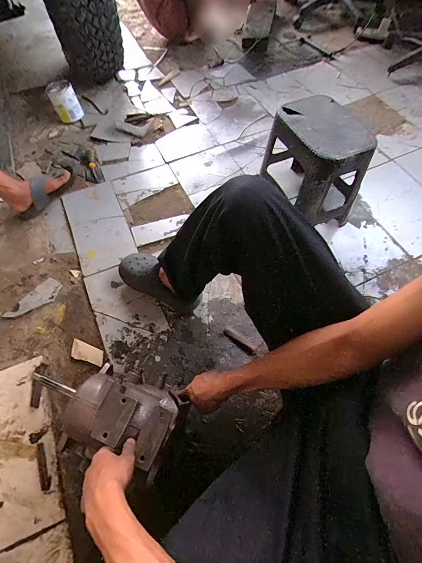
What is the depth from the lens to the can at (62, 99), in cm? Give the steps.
Edge pixels: (55, 81), (74, 123)
Real span across the line of sight: about 20.6 cm
Span in the image = sqrt((74 - 55)^2 + (123 - 81)^2) = 46 px
Focal length: about 290 px
Depth = focal length * real span / span in the image = 290 * 20.6 / 46 = 129.9 cm
